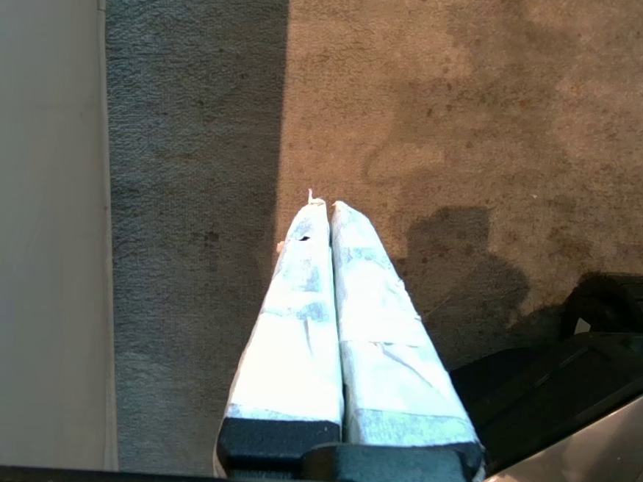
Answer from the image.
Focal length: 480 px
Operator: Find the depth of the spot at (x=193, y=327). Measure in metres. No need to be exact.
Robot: 0.55
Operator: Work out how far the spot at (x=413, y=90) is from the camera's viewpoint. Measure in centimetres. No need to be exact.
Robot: 50
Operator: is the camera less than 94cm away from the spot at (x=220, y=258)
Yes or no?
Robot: yes
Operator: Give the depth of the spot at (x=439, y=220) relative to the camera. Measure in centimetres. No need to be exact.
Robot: 54
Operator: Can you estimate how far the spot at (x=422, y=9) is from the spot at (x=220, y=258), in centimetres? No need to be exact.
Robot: 33
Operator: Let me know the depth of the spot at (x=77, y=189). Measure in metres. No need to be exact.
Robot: 0.28
